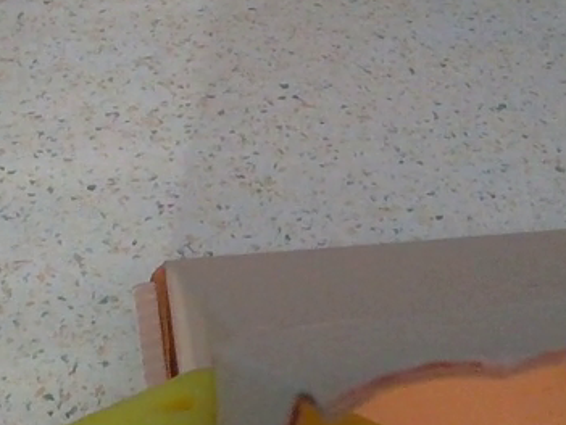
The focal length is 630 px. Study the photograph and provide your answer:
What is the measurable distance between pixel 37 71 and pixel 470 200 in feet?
0.653

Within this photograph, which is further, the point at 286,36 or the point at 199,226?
the point at 286,36

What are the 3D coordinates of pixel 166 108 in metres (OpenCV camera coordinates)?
(-0.052, -0.046, 0.275)

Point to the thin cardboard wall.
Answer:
[426, 309]

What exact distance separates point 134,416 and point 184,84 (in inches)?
9.06

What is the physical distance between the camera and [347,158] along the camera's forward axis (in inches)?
10.81

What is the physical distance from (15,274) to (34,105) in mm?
89

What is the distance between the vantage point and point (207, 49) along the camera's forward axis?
31.1 cm

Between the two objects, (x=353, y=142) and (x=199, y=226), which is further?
(x=353, y=142)

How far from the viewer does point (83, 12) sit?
314 millimetres

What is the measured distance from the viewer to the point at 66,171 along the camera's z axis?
0.787 ft

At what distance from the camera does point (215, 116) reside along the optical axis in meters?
0.277

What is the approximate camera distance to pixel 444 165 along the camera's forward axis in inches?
11.14

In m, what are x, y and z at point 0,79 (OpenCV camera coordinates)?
(-0.127, -0.060, 0.267)

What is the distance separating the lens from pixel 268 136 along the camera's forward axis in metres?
0.275

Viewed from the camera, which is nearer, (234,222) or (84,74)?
(234,222)

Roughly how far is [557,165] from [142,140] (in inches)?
7.35

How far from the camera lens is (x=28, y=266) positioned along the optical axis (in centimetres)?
20.8
